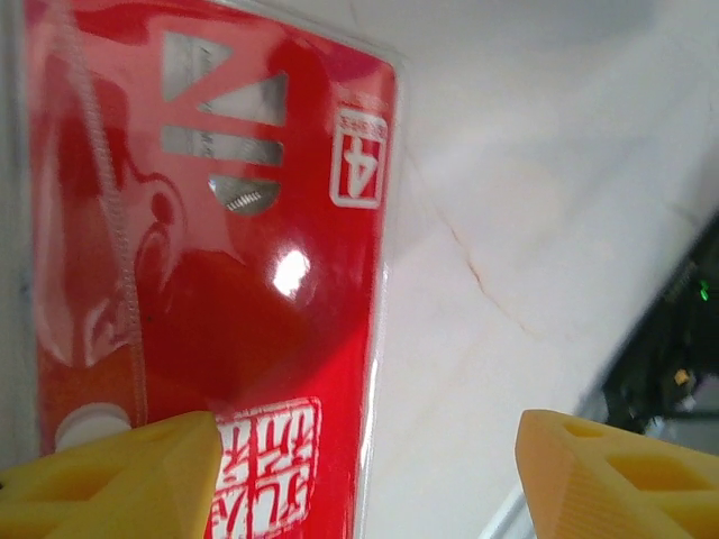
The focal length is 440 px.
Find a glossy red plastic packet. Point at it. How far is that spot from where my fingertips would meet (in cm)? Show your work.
Where the fingertips would meet: pixel (367, 433), depth ≈ 9.4 cm
Glossy red plastic packet: pixel (215, 248), depth ≈ 9.1 cm
Forward = object depth - fingertip depth = 9.1 - 9.4 = -0.3 cm
Right of the fingertips ≈ -3.2 cm
Down from the fingertips ≈ -3.9 cm
Total distance = √(forward² + right² + down²) = √((-0.3)² + (-3.2)² + (-3.9)²) = 5.1 cm
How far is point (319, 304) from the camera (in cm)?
11.1
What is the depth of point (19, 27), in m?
0.07
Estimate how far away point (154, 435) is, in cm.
8.0
